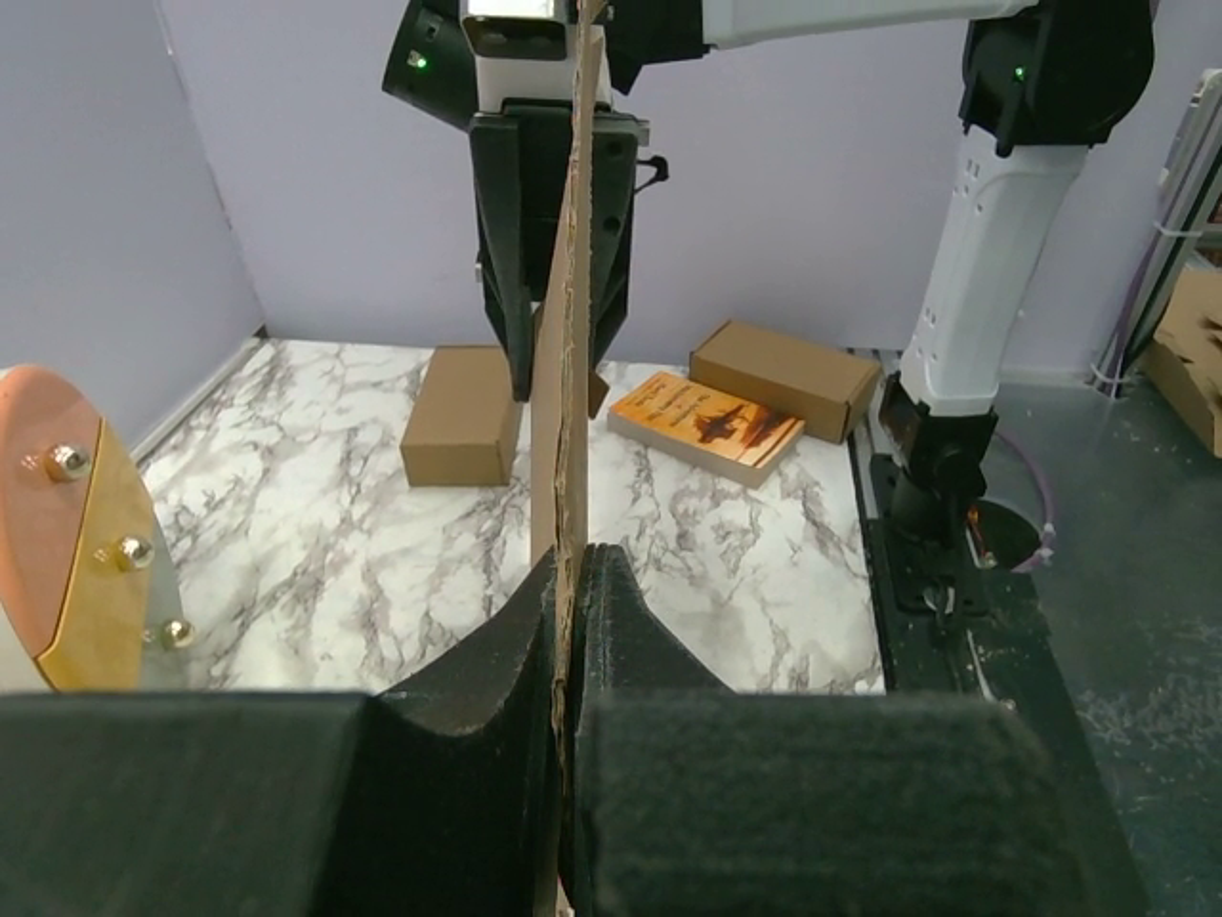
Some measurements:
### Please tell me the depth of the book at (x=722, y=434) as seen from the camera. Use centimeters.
The camera is 75.0 centimeters from the book at (x=722, y=434).

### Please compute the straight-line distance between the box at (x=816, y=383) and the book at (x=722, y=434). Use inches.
Approximately 4.4 inches.

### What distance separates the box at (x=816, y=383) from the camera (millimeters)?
766 millimeters.

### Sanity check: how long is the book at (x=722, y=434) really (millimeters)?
Maybe 179 millimeters.

